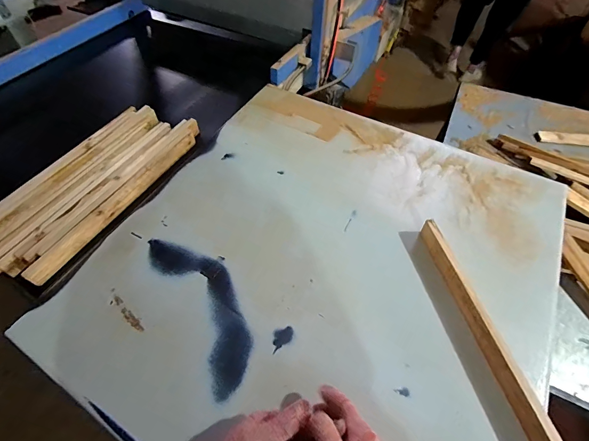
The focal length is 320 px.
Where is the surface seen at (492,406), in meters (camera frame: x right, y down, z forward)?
(0.308, 0.291, 0.531)

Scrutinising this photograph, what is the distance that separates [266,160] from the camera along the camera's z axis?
0.810m

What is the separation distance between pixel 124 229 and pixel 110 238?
3.4 centimetres

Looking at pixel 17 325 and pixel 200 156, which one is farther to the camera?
pixel 200 156

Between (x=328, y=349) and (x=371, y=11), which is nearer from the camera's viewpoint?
(x=328, y=349)

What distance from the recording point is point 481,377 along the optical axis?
55.7cm

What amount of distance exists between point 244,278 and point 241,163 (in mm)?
314

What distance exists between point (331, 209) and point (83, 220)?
1.779 ft

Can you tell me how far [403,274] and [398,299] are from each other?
0.055 meters

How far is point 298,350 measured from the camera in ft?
1.836

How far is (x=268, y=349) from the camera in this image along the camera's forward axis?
1.823 ft

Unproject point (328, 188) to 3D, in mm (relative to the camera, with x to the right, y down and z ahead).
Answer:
(79, -78, 762)

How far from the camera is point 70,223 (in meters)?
0.644

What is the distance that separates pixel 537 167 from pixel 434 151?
484 millimetres

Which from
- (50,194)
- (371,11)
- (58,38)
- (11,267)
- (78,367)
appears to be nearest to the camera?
(78,367)

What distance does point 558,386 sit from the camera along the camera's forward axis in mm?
793

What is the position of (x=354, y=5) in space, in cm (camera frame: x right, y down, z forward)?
(25.2, -91.4, 134.0)

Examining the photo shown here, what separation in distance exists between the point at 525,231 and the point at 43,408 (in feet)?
6.109

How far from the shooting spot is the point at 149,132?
817 millimetres

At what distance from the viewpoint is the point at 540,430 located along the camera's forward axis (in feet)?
1.571

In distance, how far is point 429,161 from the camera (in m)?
0.835

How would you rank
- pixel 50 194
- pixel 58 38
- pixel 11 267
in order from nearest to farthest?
pixel 11 267
pixel 50 194
pixel 58 38

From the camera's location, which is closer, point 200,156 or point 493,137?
point 200,156
